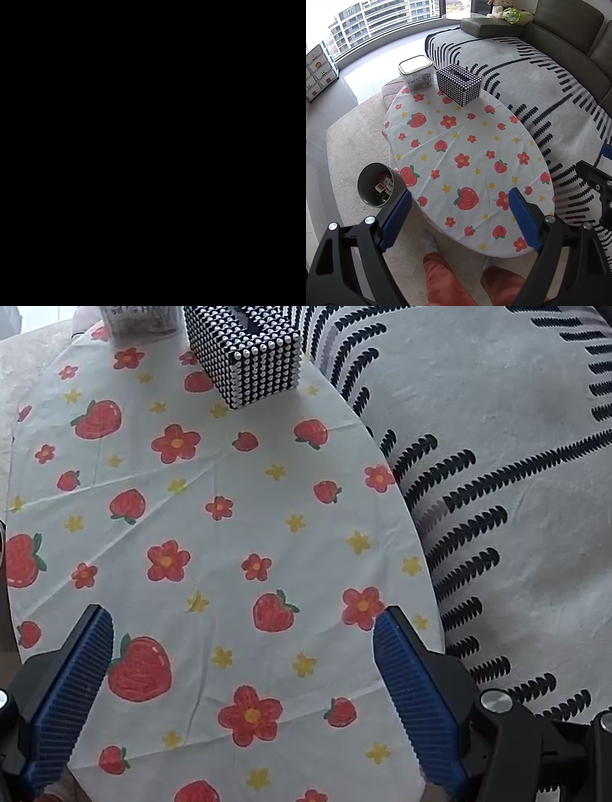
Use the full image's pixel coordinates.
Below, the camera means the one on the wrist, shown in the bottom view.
From where the picture was taken, the table near (x=214, y=541) is about 54 centimeters away.
Seen from the camera, point (x=319, y=685) lies at a depth of 49 centimeters.
Comparing point (x=541, y=705) and point (x=324, y=402), the more distant object is point (x=324, y=402).
The distance of point (x=218, y=313) from the table near (x=214, y=541) is about 33 centimeters.
A straight line from point (x=311, y=401) to point (x=415, y=536) would be 26 centimeters long.
The picture puts point (x=218, y=313) at a depth of 56 centimeters.
Point (x=324, y=402) lies at a distance from point (x=541, y=705) of about 53 centimeters.
Going straight from point (x=319, y=685) to point (x=236, y=393) covers 40 centimeters.
